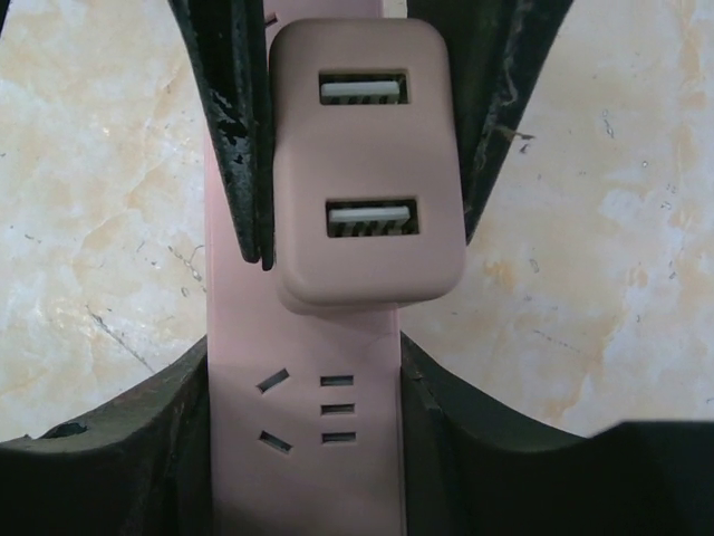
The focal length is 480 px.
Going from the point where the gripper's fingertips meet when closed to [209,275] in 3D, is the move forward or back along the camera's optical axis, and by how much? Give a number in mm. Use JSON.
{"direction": "back", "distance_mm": 40}

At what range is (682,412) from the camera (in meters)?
0.20

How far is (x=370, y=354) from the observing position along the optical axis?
0.11 meters

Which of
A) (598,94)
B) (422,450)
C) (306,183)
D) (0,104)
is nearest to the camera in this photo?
(306,183)

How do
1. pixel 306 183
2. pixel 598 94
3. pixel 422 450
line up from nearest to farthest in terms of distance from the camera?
1. pixel 306 183
2. pixel 422 450
3. pixel 598 94

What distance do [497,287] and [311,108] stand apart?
0.485 ft

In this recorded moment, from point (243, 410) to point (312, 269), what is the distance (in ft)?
0.19

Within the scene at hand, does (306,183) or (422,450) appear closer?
(306,183)

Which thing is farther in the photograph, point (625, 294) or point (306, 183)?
point (625, 294)

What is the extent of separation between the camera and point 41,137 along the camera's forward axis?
6.80 inches

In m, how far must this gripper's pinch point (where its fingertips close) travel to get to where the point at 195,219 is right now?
0.07

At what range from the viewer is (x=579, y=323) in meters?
0.20

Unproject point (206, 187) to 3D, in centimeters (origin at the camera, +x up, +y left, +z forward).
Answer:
(1.9, 3.5, 11.1)

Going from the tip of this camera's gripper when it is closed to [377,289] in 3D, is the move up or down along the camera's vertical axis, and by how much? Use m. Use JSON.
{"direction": "up", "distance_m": 0.019}

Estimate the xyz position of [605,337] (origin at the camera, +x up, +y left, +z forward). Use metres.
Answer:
(-0.028, -0.101, 0.202)

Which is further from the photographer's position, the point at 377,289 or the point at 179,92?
the point at 179,92

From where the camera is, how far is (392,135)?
0.213 ft

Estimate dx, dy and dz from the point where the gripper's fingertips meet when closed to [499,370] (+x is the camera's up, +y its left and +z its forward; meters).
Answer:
(-0.020, -0.071, 0.050)

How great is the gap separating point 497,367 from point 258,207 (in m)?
0.15

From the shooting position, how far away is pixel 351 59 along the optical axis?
0.07 meters

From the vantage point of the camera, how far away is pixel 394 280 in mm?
64

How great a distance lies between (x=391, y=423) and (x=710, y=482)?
0.264 ft

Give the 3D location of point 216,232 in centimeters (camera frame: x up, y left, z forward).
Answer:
(0.8, 3.2, 10.9)

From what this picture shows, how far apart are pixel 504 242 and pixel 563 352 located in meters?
0.05

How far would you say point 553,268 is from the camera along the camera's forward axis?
19.7cm

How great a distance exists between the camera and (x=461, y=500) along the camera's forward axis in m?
0.07

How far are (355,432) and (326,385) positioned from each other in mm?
12
